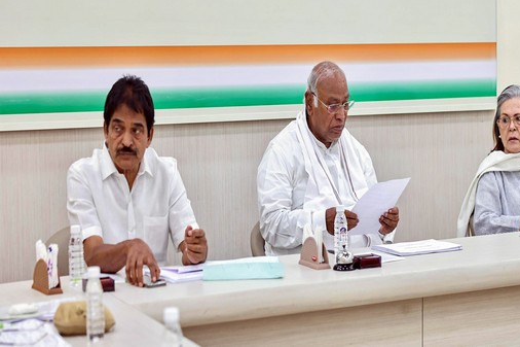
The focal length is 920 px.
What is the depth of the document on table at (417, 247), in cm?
378.9
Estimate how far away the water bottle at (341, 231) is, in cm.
346.3
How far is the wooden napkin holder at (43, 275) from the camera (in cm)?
305.1
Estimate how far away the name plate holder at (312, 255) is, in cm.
346.1
